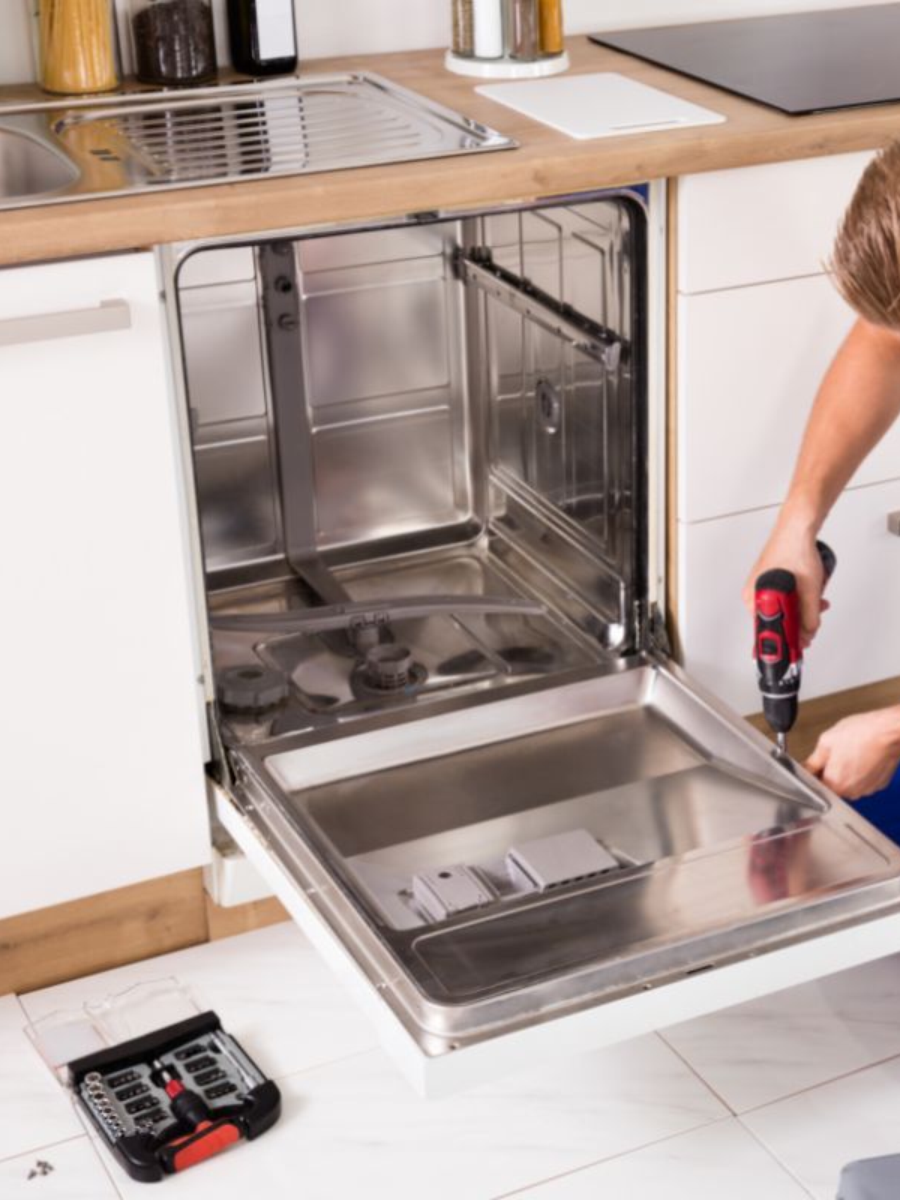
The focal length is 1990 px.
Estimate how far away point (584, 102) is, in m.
2.152
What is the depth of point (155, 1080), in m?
1.968
